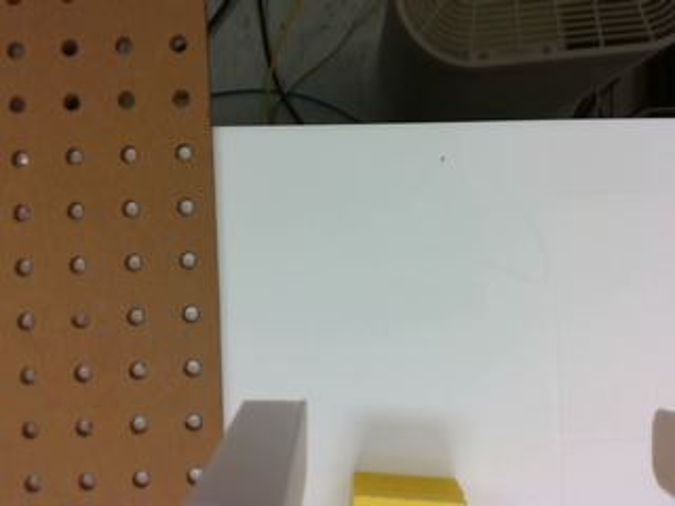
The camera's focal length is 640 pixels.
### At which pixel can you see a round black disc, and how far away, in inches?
I don't see the round black disc anywhere in the frame.

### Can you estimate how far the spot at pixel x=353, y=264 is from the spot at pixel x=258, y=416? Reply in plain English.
The distance from the spot at pixel x=258, y=416 to the spot at pixel x=353, y=264 is 7.3 inches.

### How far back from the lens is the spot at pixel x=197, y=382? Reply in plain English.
The scene depth at the spot at pixel x=197, y=382 is 12.0 inches.

